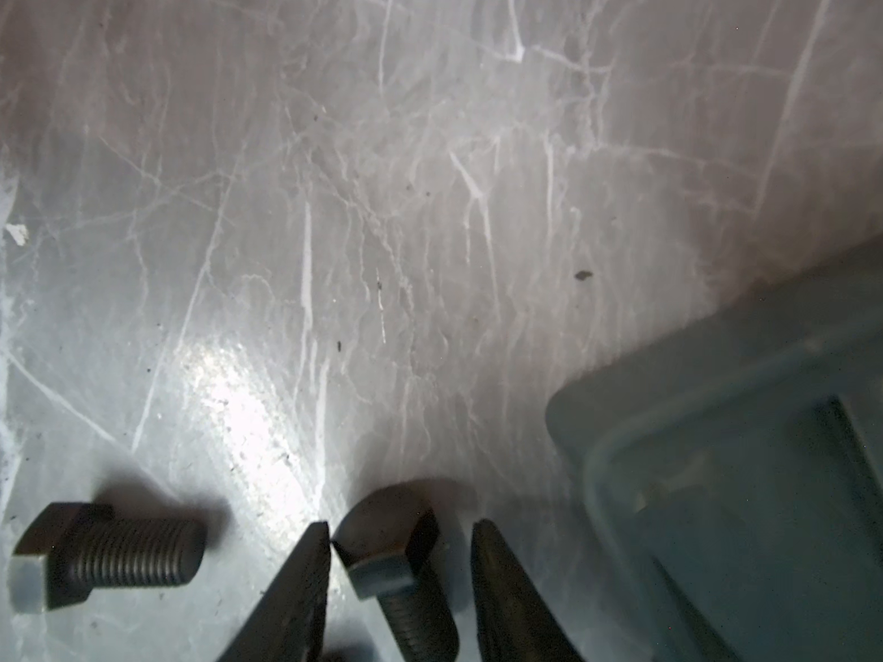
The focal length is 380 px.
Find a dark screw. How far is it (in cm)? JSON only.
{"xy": [79, 551], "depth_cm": 10.0}
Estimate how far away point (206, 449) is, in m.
0.11
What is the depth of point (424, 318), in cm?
10.4
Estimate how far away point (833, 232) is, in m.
0.09
